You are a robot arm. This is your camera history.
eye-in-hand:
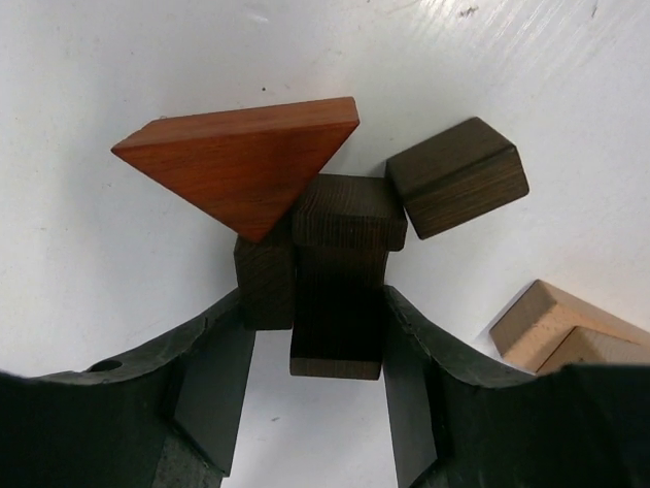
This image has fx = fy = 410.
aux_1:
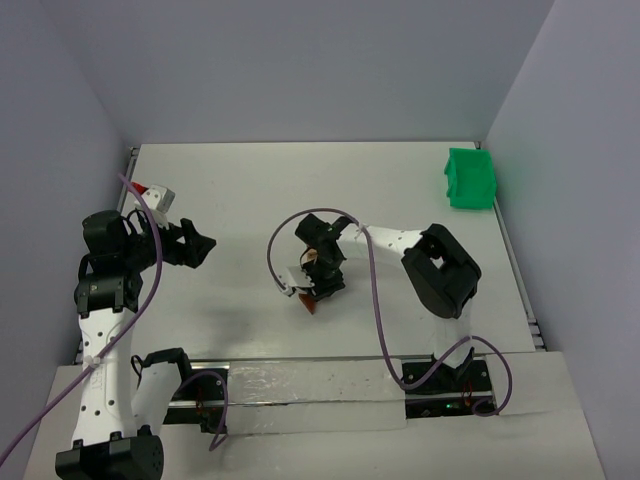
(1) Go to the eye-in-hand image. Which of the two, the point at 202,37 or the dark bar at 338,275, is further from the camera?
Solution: The dark bar at 338,275.
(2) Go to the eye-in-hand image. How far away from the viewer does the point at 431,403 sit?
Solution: ~0.064 m.
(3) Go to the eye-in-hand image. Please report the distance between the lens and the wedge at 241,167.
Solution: ~0.104 m.
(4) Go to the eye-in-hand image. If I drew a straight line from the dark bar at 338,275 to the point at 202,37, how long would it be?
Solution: ~0.080 m.
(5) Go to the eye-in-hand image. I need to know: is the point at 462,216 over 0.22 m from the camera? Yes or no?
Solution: No.
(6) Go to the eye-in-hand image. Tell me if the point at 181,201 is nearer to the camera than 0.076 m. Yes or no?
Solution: No.
